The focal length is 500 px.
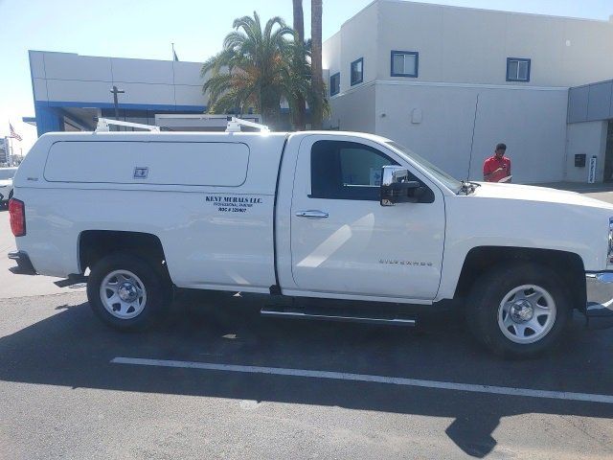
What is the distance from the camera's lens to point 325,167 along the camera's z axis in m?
4.77

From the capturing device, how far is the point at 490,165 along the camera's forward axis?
350 inches

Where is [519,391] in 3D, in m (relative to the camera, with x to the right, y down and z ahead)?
(1.71, 1.30, 4.00)

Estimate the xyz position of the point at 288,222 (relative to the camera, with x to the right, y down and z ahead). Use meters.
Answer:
(-0.17, -0.07, 4.65)

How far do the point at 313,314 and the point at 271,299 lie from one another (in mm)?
1579

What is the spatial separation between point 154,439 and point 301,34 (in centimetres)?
2216

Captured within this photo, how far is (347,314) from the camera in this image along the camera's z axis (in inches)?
182

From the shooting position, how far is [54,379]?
4.24 meters

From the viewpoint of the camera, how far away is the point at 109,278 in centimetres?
525

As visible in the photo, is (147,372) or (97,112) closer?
(147,372)

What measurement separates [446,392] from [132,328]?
322cm

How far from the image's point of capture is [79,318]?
19.2ft

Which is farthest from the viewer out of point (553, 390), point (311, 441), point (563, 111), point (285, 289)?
point (563, 111)

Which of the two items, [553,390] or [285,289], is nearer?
[553,390]

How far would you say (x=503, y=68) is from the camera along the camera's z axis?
2389cm

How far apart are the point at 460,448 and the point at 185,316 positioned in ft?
11.8

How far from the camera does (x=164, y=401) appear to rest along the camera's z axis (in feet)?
12.7

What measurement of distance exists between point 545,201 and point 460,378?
5.51 feet

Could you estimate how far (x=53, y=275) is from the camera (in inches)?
211

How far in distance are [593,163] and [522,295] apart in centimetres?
2319

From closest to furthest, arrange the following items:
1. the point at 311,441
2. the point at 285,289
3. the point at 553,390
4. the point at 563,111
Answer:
the point at 311,441 → the point at 553,390 → the point at 285,289 → the point at 563,111

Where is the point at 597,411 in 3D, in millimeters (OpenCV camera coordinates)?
(2154, 1345, 3691)

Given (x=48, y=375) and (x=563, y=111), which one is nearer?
(x=48, y=375)
